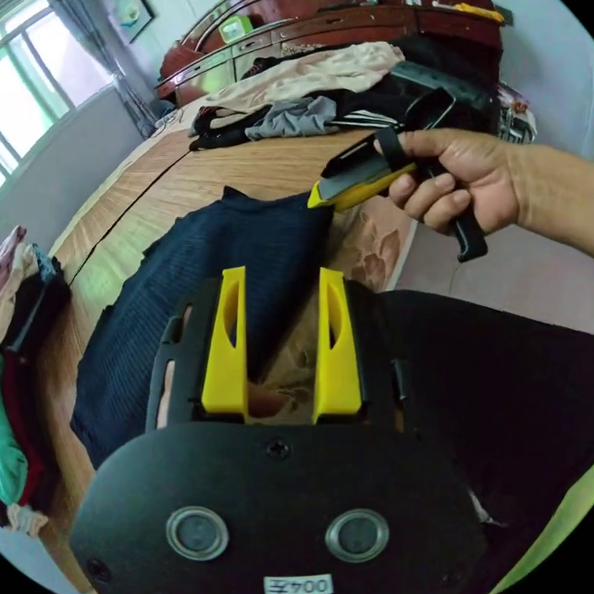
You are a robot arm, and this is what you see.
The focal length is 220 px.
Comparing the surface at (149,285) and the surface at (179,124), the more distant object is the surface at (179,124).
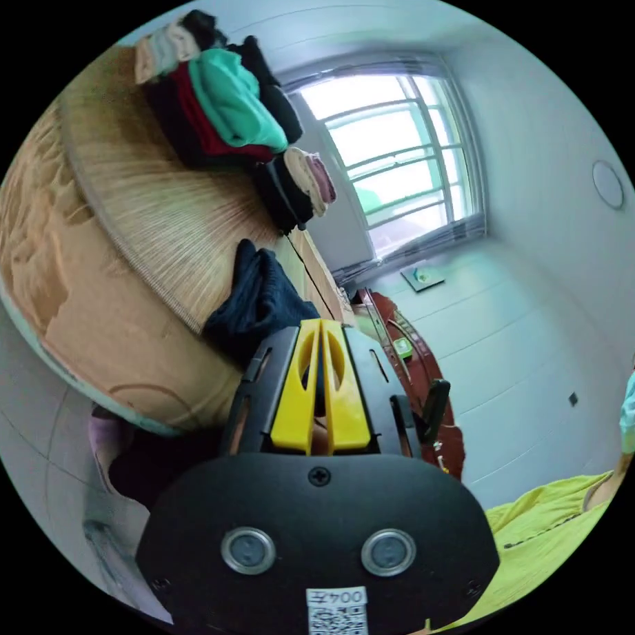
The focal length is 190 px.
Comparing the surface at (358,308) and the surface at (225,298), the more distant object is the surface at (358,308).
